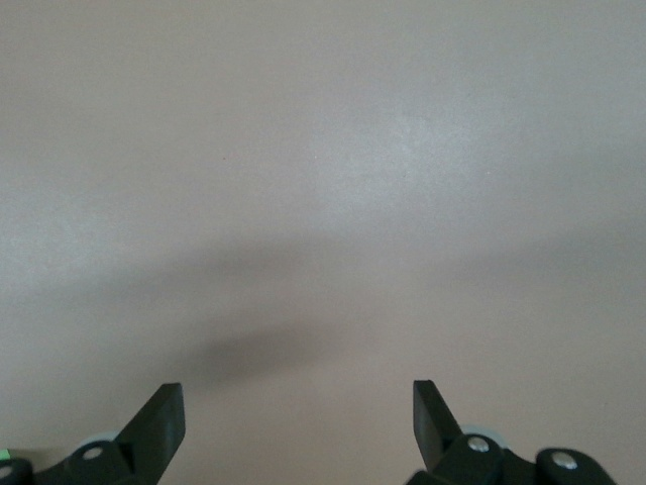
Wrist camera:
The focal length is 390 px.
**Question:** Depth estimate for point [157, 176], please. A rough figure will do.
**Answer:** 0.35 m.

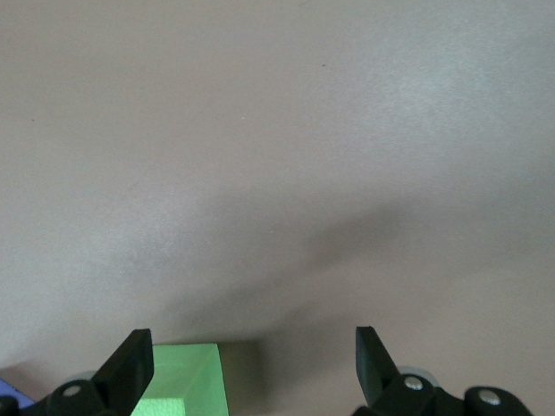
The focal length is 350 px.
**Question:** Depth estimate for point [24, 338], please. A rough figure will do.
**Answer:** 0.29 m.

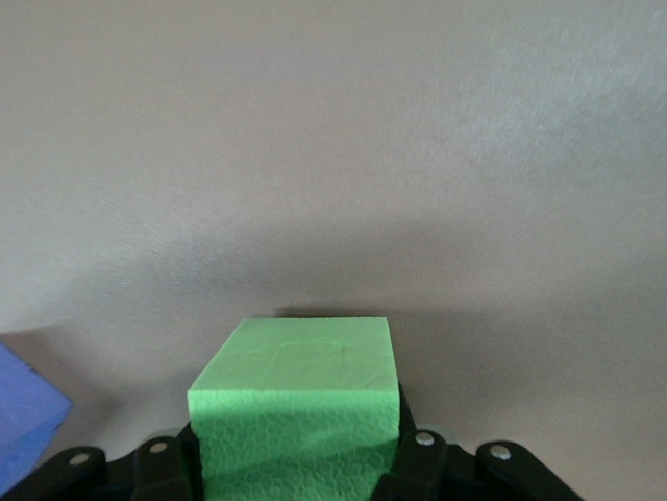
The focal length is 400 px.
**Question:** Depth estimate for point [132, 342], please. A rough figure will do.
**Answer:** 0.20 m.

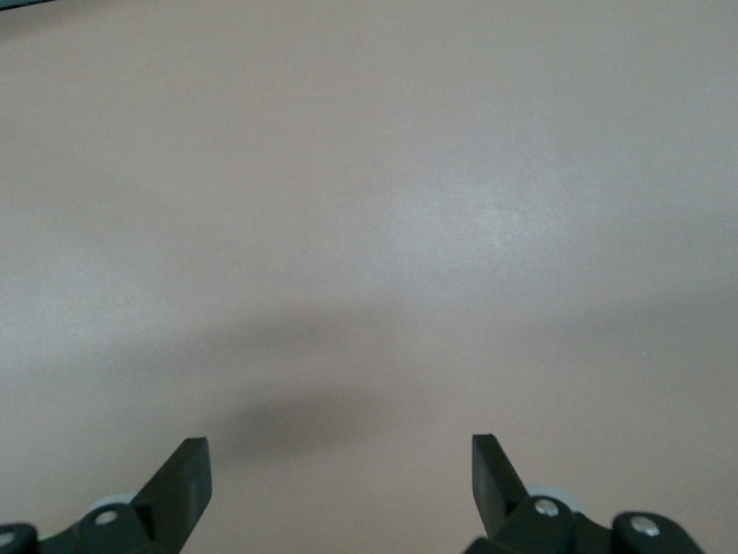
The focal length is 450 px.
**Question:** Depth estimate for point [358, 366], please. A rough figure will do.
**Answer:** 0.39 m.

